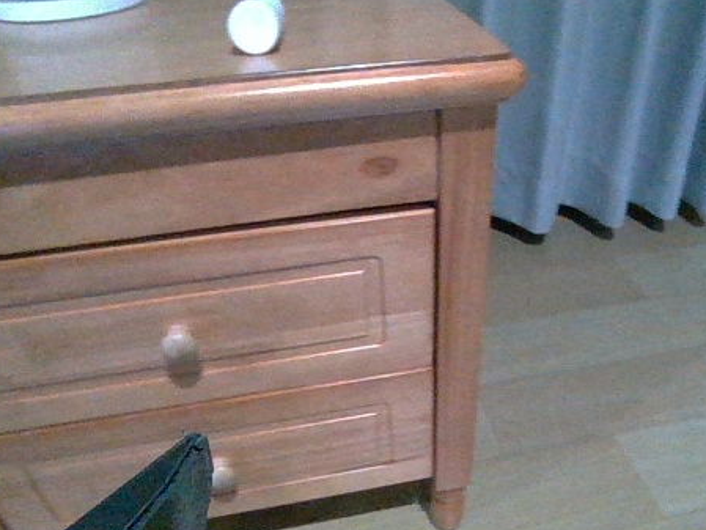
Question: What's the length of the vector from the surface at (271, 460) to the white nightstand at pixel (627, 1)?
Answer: I can't tell, because I don't see any white nightstand.

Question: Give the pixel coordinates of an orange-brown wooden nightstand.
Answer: (466, 247)

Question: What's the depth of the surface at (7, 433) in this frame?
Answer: 19.0 in

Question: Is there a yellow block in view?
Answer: nope

